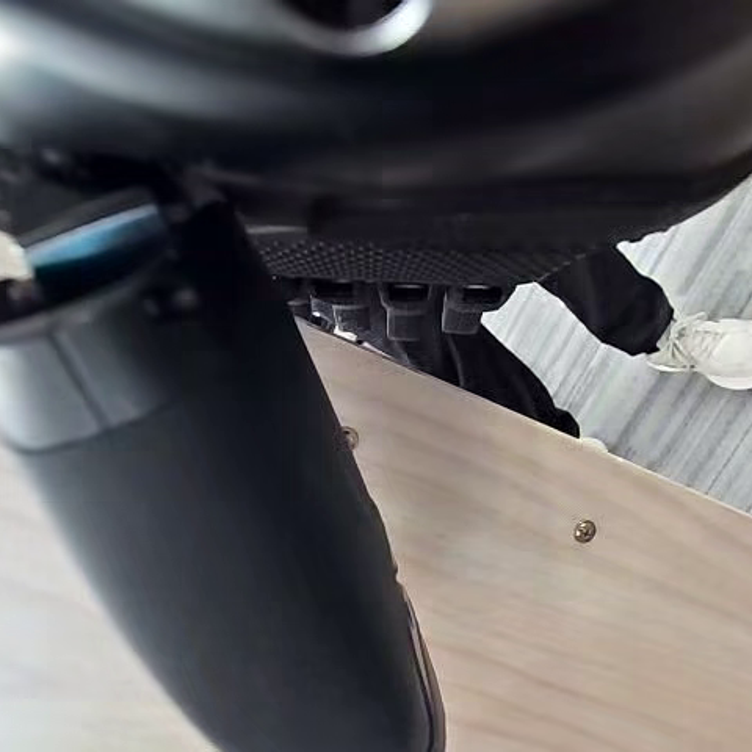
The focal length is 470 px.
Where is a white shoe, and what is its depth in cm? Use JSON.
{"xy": [729, 347], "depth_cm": 87.2}
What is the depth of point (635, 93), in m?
0.050
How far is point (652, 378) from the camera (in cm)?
102.9
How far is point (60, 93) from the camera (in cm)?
4.7
